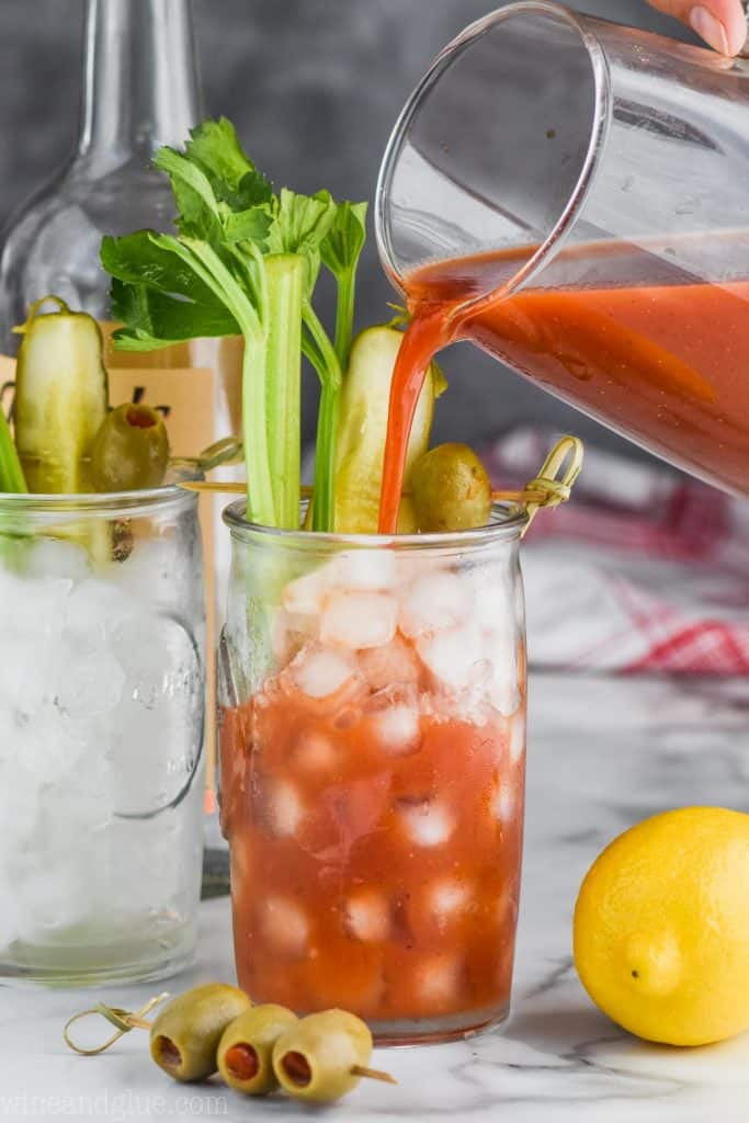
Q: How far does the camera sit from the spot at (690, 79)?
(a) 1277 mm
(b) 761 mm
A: (b)
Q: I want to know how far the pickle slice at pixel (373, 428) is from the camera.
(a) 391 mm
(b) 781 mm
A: (b)
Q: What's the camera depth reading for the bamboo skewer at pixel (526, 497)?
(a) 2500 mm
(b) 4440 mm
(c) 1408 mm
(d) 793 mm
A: (d)
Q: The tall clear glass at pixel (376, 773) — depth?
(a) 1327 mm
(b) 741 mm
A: (b)
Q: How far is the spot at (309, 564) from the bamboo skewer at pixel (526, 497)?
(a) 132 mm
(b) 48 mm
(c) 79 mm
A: (c)
